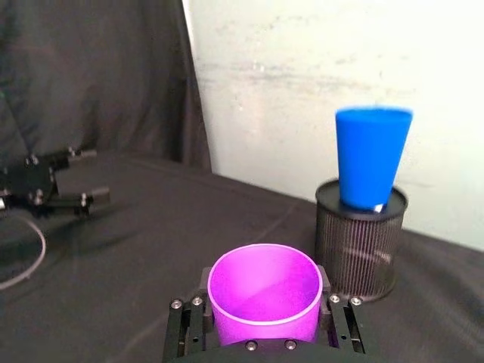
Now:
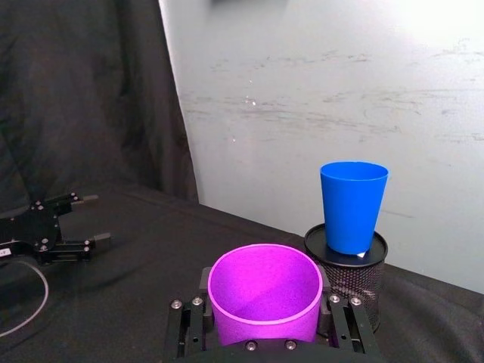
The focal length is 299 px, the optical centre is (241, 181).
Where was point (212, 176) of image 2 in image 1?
[219, 148]
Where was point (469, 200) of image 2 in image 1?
out of view
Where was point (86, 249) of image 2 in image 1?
[83, 203]
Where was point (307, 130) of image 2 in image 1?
[318, 95]
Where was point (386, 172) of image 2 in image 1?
[411, 114]
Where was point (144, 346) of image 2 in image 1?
[144, 304]
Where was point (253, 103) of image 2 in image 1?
[261, 68]
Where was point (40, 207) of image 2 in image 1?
[35, 161]
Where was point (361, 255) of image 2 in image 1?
[378, 209]
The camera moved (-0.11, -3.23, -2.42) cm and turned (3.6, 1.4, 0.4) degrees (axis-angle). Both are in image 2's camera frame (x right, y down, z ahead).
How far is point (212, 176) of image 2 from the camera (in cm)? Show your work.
Same point in image 1: (219, 148)
Lens distortion: small
Without the rotation = (219, 148) rotated by (-3.6, -1.4, -0.4) degrees = (212, 167)
Shift in y = 167 - 176 = -9 px, too small to triangulate
Depth by eye ≈ 104.3 cm
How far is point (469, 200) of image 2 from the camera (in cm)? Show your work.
Same point in image 1: out of view, so can't triangulate
Depth by eye ≈ 56.3 cm
